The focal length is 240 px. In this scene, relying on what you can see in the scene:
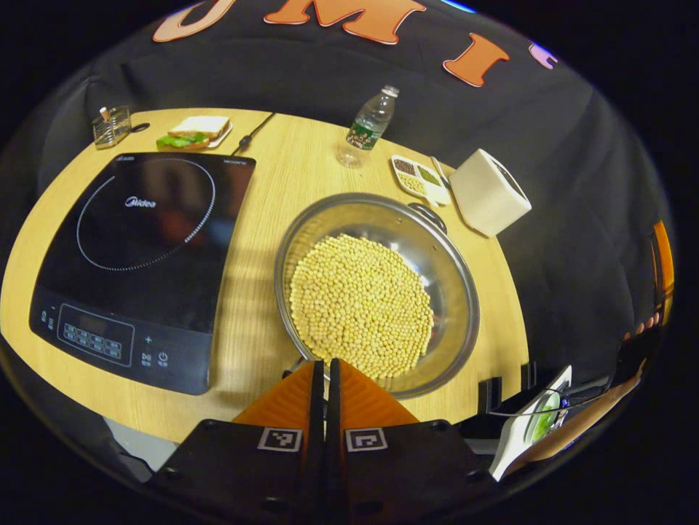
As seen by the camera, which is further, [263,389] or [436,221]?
[436,221]

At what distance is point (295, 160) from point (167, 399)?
0.449m

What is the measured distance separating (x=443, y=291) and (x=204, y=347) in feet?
0.955

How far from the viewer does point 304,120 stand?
0.496 m

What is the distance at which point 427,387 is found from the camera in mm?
193

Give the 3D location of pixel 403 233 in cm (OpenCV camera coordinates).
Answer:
(7.5, -4.5, 31.3)

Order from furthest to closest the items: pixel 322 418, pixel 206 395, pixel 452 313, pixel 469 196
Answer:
1. pixel 469 196
2. pixel 452 313
3. pixel 206 395
4. pixel 322 418

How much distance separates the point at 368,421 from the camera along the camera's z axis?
73 mm

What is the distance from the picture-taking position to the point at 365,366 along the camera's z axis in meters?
0.222

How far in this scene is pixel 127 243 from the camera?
15.4cm

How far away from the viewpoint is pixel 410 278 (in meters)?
0.309

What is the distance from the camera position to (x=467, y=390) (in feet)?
0.906

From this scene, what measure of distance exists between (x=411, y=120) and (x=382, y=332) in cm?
65.1

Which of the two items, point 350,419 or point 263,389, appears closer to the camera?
point 350,419

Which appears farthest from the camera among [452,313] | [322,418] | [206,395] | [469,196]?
[469,196]

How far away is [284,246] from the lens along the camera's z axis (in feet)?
0.676

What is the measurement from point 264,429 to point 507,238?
929 millimetres

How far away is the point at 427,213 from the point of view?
0.357 meters

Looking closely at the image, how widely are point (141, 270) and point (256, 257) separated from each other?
135 mm

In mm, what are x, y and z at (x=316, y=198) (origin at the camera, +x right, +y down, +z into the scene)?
(-50, -113, 348)

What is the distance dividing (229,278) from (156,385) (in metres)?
0.153

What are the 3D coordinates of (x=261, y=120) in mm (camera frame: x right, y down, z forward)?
(-198, -390, 432)

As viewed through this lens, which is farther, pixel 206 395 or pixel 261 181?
pixel 261 181
